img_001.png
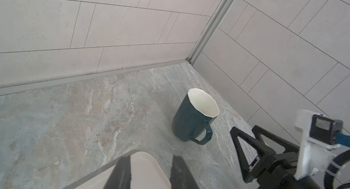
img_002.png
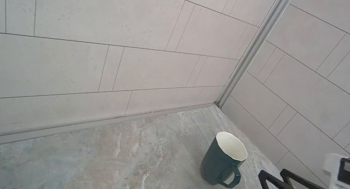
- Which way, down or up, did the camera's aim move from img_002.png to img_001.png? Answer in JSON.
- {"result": "down"}
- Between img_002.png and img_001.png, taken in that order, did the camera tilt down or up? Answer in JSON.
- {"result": "down"}
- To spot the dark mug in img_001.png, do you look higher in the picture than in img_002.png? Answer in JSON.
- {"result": "yes"}
